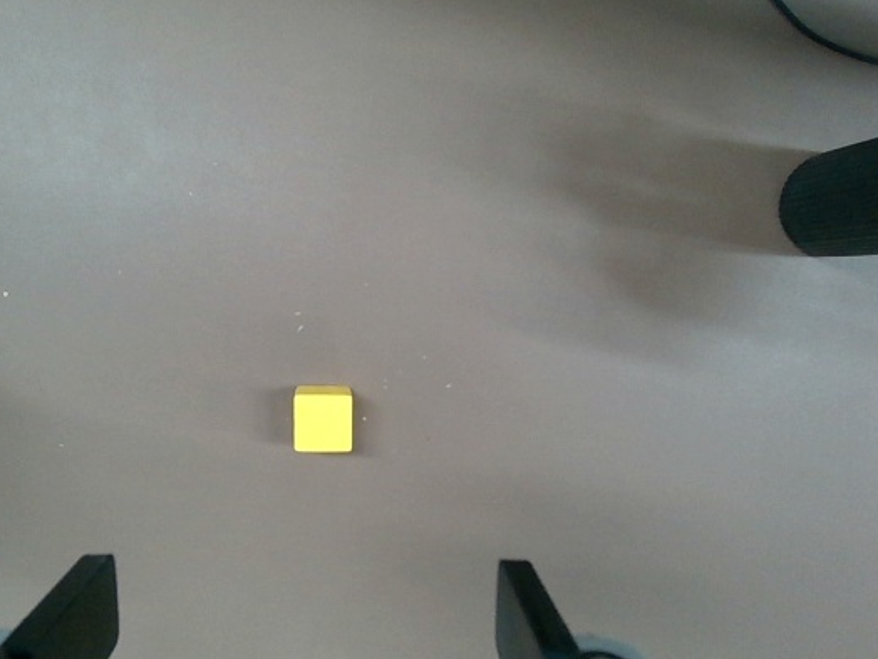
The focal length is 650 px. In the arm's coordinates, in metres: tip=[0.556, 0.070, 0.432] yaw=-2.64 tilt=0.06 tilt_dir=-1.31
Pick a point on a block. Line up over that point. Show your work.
Block: pixel (320, 404)
Going straight down, the gripper lands at: (333, 375)
Gap right in the picture ≈ -0.010 m
Gap up in the picture ≈ -0.018 m
Picture right, in the arm's axes = (cos(yaw), sin(yaw)) = (cos(-2.64), sin(-2.64)) = (-0.877, -0.481)
Picture up, in the arm's axes = (-sin(yaw), cos(yaw)) = (0.481, -0.877)
Move = gap right × picture right + gap up × picture up = -0.010 × (-0.877, -0.481) + (-0.018) × (0.481, -0.877) = (0.000, 0.021) m
Target = tip + move = (0.556, 0.070) + (0.000, 0.021) = (0.556, 0.091) m
Length of the move = √(0.000² + 0.021²) = 0.021 m
Lined up before the move (within 0.02 m)? 0.021 ≥ 0.02, so no
